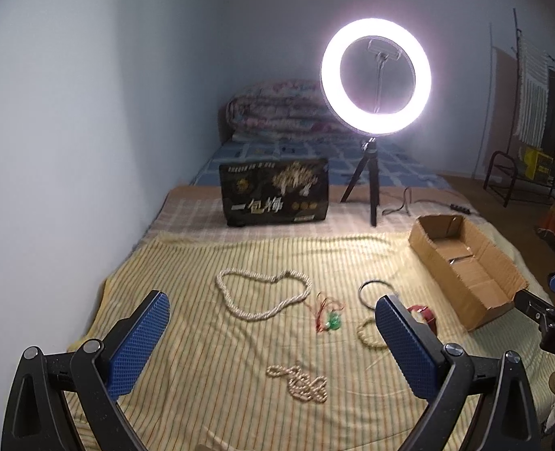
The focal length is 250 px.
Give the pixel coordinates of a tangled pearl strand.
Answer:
(303,383)

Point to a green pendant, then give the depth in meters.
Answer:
(330, 318), 0.354 meters

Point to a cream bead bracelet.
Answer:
[366, 334]

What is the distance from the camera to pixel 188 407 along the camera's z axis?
230 millimetres

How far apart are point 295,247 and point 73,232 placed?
41.2 cm

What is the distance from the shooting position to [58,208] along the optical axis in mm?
265

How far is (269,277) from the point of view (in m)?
0.422

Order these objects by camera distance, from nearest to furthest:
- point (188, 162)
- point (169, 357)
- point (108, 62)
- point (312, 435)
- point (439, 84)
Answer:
1. point (312, 435)
2. point (169, 357)
3. point (108, 62)
4. point (188, 162)
5. point (439, 84)

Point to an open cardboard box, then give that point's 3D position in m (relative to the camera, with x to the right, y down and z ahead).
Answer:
(467, 267), at (0.406, 0.091, 0.415)

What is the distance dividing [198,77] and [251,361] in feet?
3.231

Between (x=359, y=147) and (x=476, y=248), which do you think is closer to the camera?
(x=476, y=248)

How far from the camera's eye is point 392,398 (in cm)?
23.5

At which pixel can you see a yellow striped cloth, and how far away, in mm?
(196, 373), 272 mm

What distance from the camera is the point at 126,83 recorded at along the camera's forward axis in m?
0.402

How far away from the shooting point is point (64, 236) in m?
0.279

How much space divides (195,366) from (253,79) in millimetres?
1653

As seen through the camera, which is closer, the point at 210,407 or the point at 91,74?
the point at 210,407

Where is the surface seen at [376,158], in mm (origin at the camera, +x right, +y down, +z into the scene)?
(236, -158, 546)

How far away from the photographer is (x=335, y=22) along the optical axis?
4.073 feet

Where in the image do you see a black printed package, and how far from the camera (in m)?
(275, 193), 0.542 m

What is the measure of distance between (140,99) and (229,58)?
1119mm

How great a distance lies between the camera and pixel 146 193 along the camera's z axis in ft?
1.811

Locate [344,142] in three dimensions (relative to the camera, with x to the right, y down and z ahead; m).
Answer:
(0.363, -0.446, 1.267)
